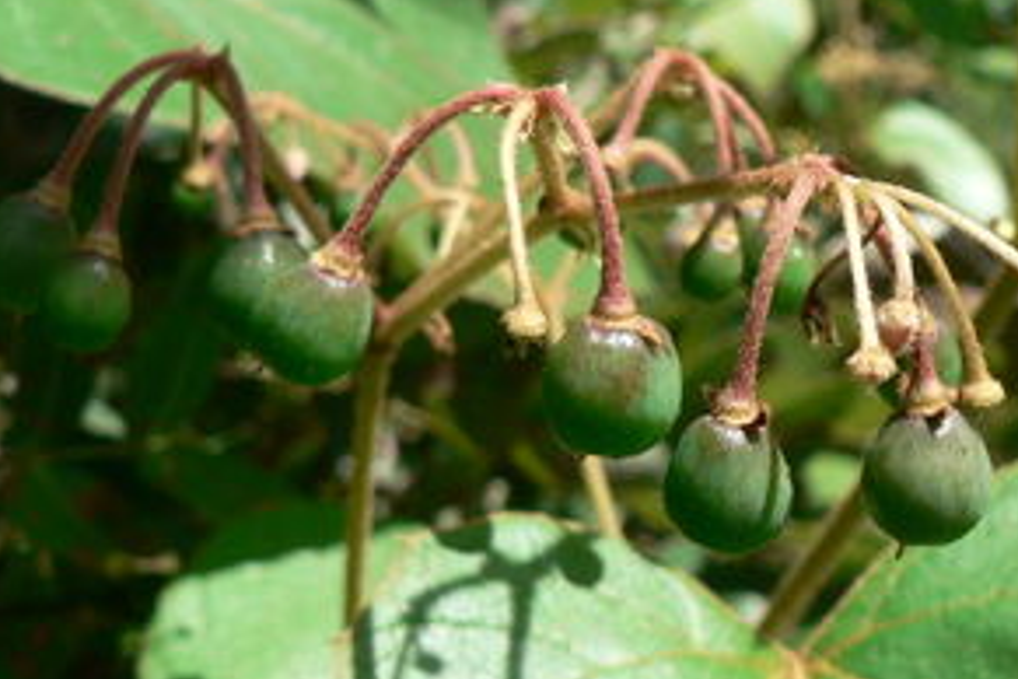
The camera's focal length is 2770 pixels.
Tell me how long the berry stalk at pixel 760,306 is, end to end. Answer in metres. Leave out the unit.
0.018
Distance of the cluster of green berries at pixel 592,348 from the lens, in metres? Leave out the unit.
0.186
